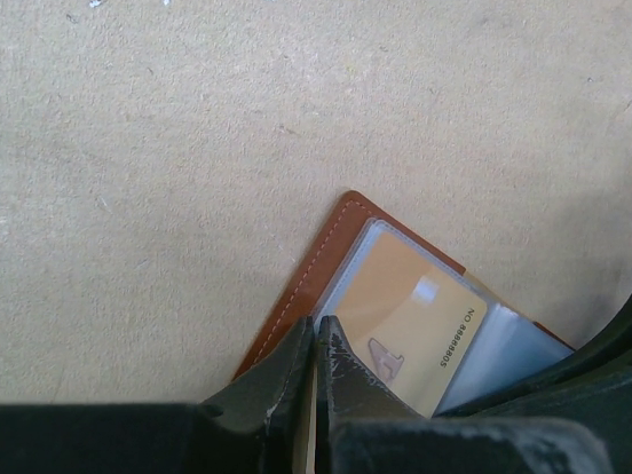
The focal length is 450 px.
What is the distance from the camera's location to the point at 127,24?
5.43 inches

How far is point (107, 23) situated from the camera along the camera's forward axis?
0.446 ft

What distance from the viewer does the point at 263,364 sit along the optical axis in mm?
100

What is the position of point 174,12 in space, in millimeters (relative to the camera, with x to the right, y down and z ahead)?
(-44, -70, 142)

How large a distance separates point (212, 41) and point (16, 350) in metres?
0.109

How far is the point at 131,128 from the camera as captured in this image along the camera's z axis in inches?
5.45

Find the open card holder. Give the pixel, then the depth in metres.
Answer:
(298, 281), 0.156 metres

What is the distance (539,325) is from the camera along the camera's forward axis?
0.193m

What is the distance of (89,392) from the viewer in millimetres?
135

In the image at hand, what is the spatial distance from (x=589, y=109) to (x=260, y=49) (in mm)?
156

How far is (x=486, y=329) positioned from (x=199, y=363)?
10.7 centimetres

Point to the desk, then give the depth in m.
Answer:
[175, 145], 0.143 m

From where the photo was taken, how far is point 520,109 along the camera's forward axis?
0.189 m

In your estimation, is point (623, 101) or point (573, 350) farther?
point (623, 101)

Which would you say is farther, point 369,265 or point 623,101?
point 623,101

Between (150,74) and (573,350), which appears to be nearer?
(150,74)

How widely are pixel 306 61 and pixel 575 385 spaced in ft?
0.456

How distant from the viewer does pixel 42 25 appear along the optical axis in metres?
0.131

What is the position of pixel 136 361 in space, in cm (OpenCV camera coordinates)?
(-5.5, 3.9, 13.9)
